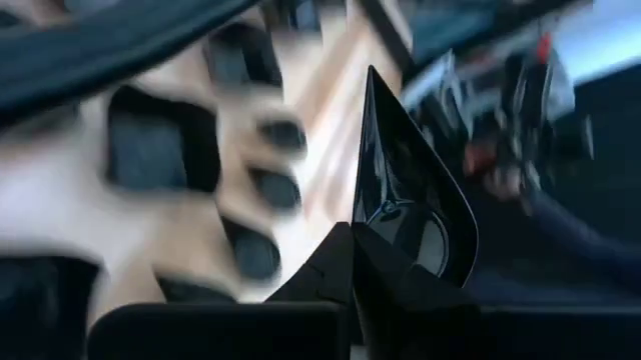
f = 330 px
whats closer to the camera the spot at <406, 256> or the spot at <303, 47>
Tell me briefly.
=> the spot at <406, 256>
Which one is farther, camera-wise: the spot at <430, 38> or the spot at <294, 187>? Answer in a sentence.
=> It would be the spot at <430, 38>.
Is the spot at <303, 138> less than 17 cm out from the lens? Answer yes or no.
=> no
